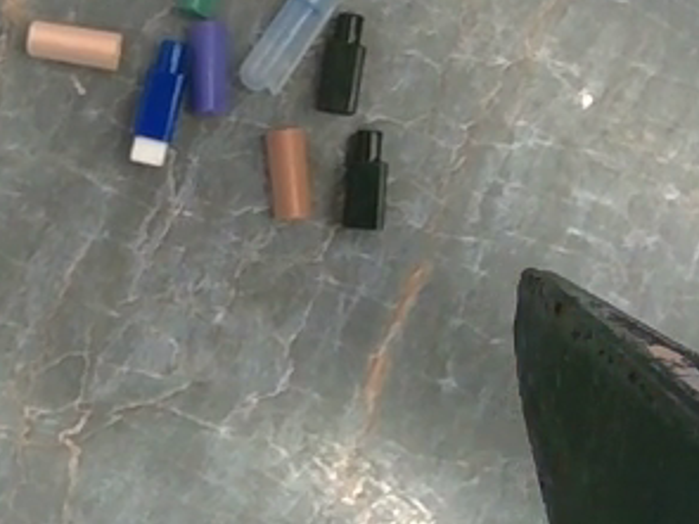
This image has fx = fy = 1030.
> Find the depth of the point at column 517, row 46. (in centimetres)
about 35.8 centimetres
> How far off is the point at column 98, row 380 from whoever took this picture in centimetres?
about 34.7 centimetres
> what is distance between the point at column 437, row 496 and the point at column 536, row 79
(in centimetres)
about 14.8 centimetres
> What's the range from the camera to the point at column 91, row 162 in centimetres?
about 34.1 centimetres
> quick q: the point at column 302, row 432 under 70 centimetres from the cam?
yes
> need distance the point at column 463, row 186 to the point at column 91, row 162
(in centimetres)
about 12.8 centimetres
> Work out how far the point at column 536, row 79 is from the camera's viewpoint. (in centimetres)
about 35.9 centimetres
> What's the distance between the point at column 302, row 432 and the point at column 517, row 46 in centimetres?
about 15.2 centimetres
